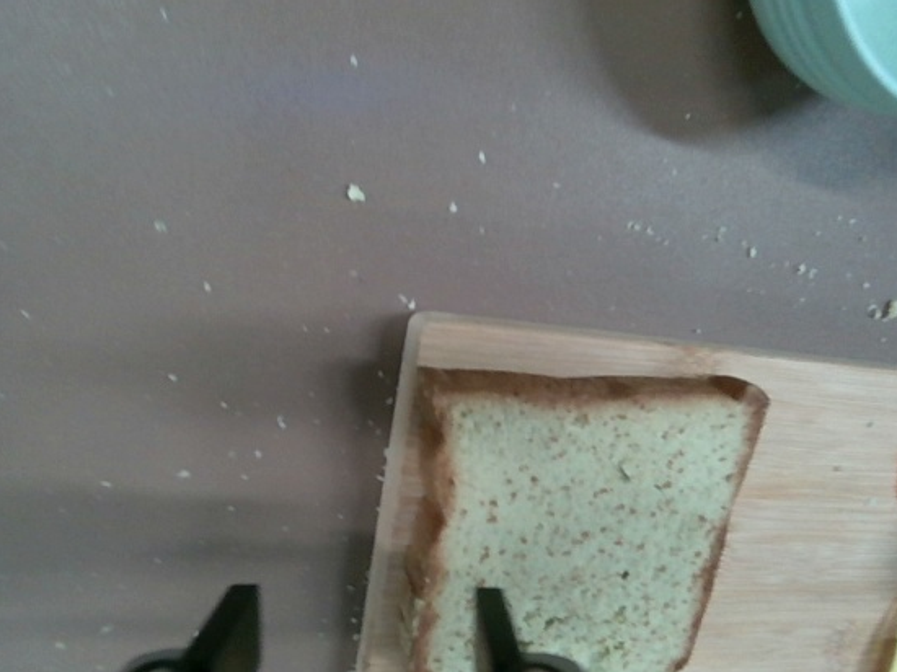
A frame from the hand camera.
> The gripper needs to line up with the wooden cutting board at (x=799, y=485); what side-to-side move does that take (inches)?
Right 6.4 inches
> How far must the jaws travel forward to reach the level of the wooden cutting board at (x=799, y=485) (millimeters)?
About 79 millimeters
